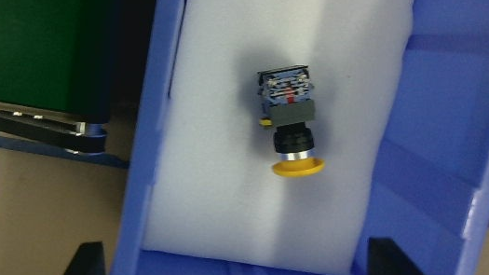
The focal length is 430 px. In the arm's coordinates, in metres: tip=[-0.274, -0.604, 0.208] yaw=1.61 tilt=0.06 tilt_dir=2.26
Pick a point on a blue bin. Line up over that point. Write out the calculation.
Blue bin: at (434, 186)
Where the gripper would land: (207, 153)
Error right in the picture ≈ 0.143 m
Error up in the picture ≈ -0.014 m
Picture right, in the arm's axes = (cos(yaw), sin(yaw)) = (cos(1.61), sin(1.61)) = (-0.039, 0.999)
Picture up, in the arm's axes = (-sin(yaw), cos(yaw)) = (-0.999, -0.039)
Move = error right × picture right + error up × picture up = 0.143 × (-0.039, 0.999) + (-0.014) × (-0.999, -0.039) = (0.008, 0.143) m
Goal = tip + move = (-0.274, -0.604) + (0.008, 0.143) = (-0.266, -0.461) m
Distance to move = √(0.008² + 0.143²) = 0.143 m
Lined up before moving (within 0.02 m)? 0.143 ≥ 0.02, so no
